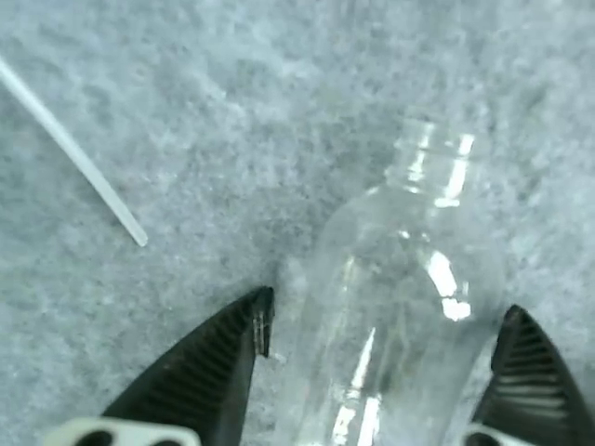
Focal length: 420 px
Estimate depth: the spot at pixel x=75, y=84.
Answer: About 0.097 metres.
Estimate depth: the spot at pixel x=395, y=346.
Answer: About 0.116 metres.
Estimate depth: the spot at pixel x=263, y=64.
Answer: About 0.097 metres.
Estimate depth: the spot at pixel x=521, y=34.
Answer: About 0.096 metres.
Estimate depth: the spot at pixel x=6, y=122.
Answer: About 0.100 metres.
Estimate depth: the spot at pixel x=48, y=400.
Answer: About 0.131 metres.
